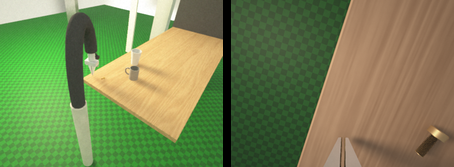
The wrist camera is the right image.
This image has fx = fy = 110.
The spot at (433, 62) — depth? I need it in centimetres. 9.7 cm.
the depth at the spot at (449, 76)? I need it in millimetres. It's about 99 mm away.
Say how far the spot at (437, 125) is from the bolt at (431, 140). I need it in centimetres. Around 1.8 cm, point to point.
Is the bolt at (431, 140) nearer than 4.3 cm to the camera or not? No.
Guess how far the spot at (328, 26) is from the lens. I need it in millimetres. 780 mm or so.
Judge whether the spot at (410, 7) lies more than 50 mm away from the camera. Yes.
